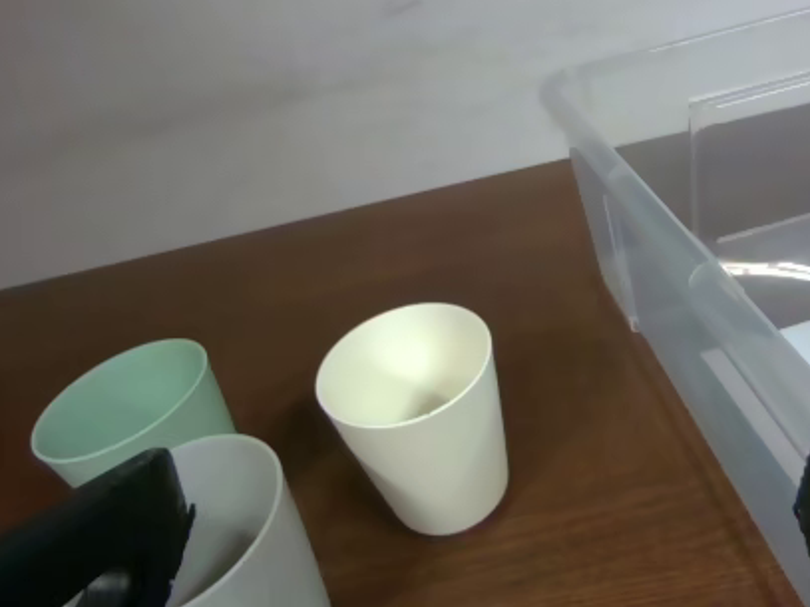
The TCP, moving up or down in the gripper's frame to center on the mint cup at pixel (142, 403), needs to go 14cm down.
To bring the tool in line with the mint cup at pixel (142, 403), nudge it left.
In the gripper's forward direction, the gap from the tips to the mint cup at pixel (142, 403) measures 19cm.
